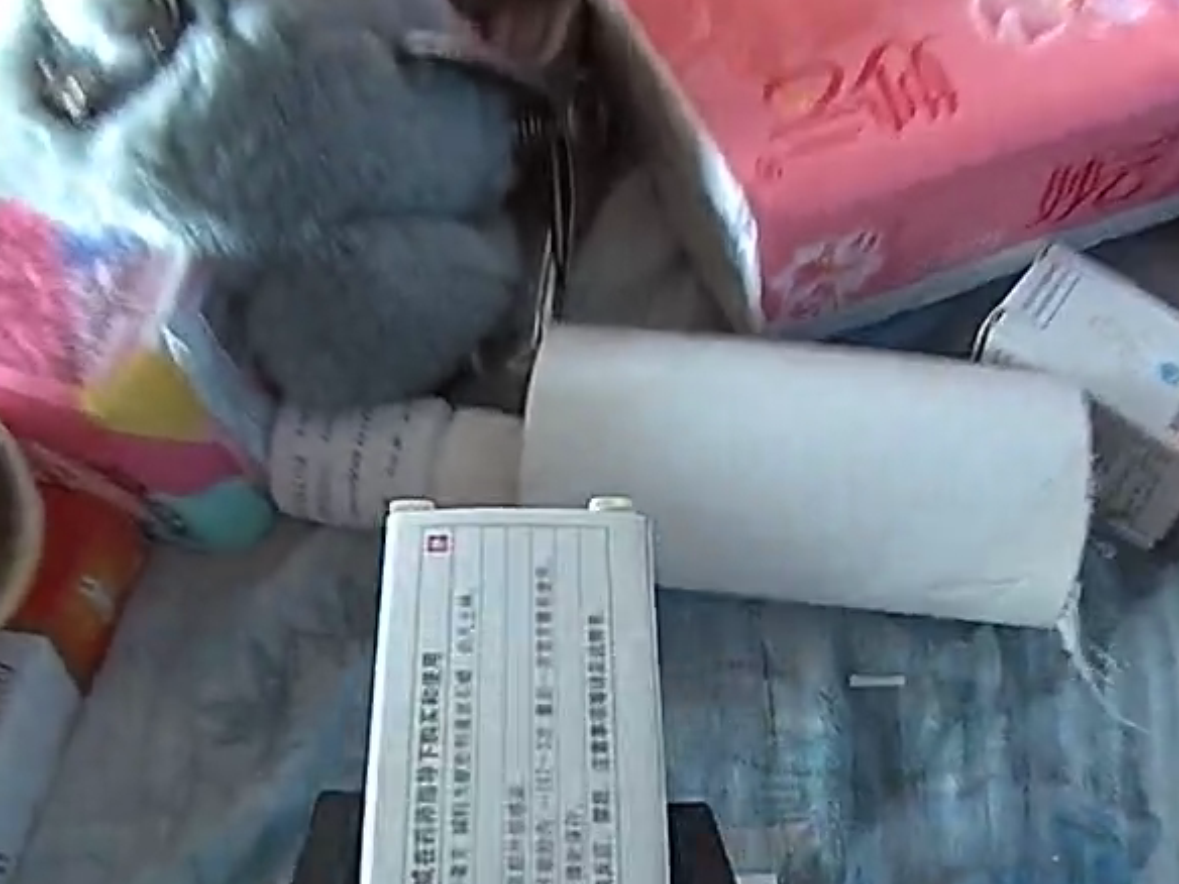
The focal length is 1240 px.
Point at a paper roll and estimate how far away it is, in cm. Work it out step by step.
Position in the image: (856, 479)
Opposite edges: (522, 439), (1086, 505)
Size in the image = √((1086 - 522)² + (505 - 439)²) = 568 px
True size ≈ 9.6 cm
Depth = focal length · true size / size in the image = 1240 · 9.6 / 568 = 21.0 cm
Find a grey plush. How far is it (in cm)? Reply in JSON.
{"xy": [217, 79], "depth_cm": 18.0}
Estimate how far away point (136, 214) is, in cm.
19.0
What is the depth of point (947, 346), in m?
0.239
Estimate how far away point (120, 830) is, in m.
0.223
